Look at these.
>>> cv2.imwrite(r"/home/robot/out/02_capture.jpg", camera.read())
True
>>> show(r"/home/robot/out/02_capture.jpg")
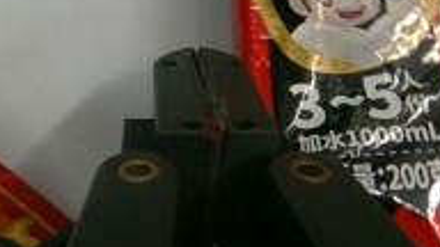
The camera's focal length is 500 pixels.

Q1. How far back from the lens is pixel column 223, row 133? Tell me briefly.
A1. Looks like 7.6 centimeters.

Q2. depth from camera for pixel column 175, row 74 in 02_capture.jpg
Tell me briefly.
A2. 9.2 centimeters.

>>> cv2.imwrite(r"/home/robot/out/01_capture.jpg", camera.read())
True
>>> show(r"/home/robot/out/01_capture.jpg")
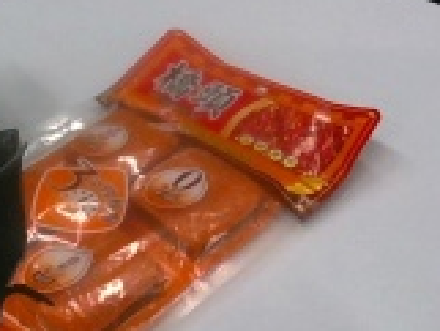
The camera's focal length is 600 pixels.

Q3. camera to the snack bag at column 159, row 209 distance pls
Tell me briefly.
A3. 31.8 centimeters.

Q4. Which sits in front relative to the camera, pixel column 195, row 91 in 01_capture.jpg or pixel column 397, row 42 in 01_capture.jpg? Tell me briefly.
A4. Pixel column 195, row 91 in 01_capture.jpg is closer.

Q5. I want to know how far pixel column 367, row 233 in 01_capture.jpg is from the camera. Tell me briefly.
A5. About 33.3 centimeters from the camera.

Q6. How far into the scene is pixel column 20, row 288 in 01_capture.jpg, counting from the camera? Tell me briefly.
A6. The depth is 28.1 centimeters.

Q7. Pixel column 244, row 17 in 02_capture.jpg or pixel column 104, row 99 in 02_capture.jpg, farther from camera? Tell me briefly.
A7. Pixel column 104, row 99 in 02_capture.jpg lies farther out.

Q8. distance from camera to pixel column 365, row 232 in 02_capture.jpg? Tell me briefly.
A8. Around 6.3 centimeters.

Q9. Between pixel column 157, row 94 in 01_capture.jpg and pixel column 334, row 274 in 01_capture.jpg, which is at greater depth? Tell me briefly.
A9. Probably pixel column 157, row 94 in 01_capture.jpg.

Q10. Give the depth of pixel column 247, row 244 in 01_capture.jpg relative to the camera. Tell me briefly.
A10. About 32.9 centimeters from the camera.

